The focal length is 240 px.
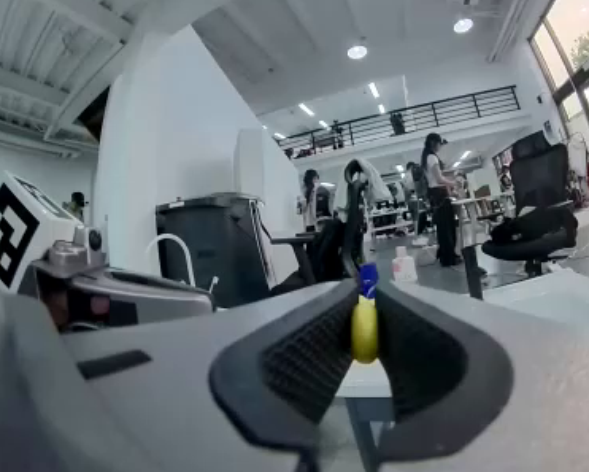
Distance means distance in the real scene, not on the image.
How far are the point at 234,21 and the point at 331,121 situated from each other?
390.9cm

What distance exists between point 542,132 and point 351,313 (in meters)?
1.969

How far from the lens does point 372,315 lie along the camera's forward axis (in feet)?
0.349

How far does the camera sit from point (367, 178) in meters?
1.450

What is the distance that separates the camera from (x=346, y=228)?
4.473ft

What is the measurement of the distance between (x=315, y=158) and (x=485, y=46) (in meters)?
5.969

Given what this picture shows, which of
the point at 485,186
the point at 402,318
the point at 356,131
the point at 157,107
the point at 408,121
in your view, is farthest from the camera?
the point at 356,131

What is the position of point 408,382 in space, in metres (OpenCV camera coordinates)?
(0.039, 0.060, 0.085)

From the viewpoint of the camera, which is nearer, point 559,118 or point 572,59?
point 572,59

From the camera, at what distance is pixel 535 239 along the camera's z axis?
97.6 centimetres

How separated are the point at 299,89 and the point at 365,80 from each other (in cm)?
199.0

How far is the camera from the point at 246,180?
2.628 m

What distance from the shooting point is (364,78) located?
17.222 feet

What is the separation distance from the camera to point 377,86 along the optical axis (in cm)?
536.4

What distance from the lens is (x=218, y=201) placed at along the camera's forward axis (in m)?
1.494

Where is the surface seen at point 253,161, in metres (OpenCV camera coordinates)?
(-0.481, -0.799, 2.626)

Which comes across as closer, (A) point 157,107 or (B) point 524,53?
(A) point 157,107

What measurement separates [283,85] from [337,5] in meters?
2.971

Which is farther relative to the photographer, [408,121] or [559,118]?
[408,121]

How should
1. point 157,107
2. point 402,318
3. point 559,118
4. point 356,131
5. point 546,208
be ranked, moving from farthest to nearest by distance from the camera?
point 356,131 → point 559,118 → point 157,107 → point 546,208 → point 402,318

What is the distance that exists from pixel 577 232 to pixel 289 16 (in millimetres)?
6049

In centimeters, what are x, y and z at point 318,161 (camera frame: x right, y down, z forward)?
(62.0, -208.8, 656.5)

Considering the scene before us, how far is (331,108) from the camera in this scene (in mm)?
6288
